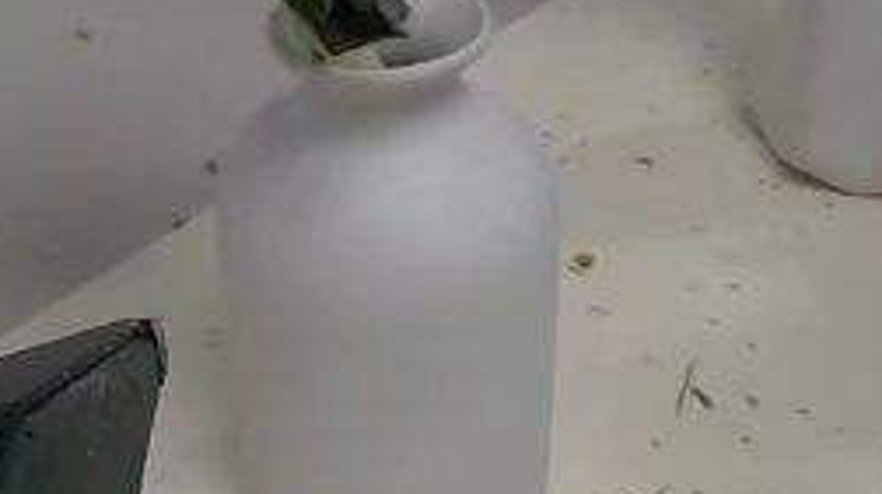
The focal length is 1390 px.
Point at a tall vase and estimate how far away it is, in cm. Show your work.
Position in the image: (390, 197)
Opposite edges: (225, 289), (554, 289)
Apparent size = 554 − 225 = 329 px
Real size ≈ 6.9 cm
Distance from the camera = focal length × real size ÷ apparent size = 1390 × 6.9 ÷ 329 = 29.2 cm
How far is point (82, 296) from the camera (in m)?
0.42
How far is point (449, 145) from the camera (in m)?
0.27
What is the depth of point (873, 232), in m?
0.45
